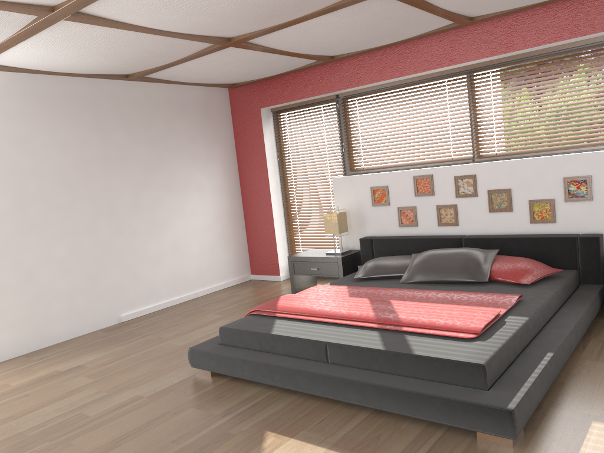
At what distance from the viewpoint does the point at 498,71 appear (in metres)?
4.67

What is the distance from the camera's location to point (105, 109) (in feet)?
17.1

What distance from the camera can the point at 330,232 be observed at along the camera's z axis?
17.6ft

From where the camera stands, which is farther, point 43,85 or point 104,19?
point 43,85

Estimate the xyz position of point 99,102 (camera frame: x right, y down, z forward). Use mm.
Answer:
(-1994, -1225, 5162)

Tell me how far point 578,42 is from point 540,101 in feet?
1.71

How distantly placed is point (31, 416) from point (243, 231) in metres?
3.73

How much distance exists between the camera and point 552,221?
170 inches

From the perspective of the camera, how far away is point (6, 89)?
449 cm

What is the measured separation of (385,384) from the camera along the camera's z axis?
8.72 feet

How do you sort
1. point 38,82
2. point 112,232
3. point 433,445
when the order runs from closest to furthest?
point 433,445 → point 38,82 → point 112,232

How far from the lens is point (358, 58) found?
5.32 meters

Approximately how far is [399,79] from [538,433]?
3724 mm

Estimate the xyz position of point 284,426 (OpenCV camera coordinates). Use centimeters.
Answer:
(-9, 104, 273)

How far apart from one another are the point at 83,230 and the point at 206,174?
5.51 ft

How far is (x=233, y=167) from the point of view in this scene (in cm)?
656

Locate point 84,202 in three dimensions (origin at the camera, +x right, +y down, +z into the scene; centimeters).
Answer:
(-208, -23, 501)

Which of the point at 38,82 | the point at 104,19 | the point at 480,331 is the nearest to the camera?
the point at 480,331

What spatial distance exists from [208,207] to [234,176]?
1.96ft

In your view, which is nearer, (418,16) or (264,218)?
(418,16)

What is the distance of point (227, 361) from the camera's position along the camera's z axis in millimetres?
3359

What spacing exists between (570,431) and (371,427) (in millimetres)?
909

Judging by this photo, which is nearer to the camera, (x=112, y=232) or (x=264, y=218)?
(x=112, y=232)
